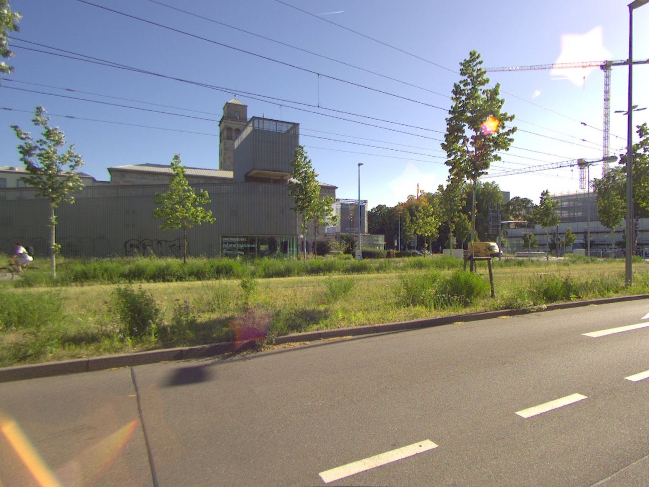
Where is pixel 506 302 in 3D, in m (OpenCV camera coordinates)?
(3.94, 1.23, 8.37)

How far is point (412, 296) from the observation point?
913 cm

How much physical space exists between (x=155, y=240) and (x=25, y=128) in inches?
831

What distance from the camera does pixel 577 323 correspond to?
6892 mm

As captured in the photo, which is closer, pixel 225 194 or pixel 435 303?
pixel 435 303

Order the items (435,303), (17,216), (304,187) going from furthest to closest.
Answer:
(17,216) > (304,187) > (435,303)

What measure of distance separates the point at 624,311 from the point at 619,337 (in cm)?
282

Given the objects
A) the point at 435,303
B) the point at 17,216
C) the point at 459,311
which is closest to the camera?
the point at 459,311

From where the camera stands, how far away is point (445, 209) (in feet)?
80.6

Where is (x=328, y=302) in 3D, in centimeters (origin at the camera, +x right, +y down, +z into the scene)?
(11, 123, 862)

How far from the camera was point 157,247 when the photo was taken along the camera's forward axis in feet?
116

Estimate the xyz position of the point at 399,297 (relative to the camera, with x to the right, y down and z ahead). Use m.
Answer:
(1.78, 1.22, 9.29)

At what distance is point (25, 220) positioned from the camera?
1248 inches

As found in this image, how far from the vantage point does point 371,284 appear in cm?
1181

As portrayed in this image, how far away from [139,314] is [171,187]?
31.9 meters

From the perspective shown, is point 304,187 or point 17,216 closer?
point 304,187

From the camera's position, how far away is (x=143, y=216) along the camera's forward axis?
34.7m

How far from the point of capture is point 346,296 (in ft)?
31.7

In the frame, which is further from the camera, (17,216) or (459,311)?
(17,216)

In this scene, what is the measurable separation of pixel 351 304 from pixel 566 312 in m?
4.51

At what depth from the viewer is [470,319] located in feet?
23.9

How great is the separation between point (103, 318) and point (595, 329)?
8.46 meters

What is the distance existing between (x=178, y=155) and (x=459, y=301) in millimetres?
27357
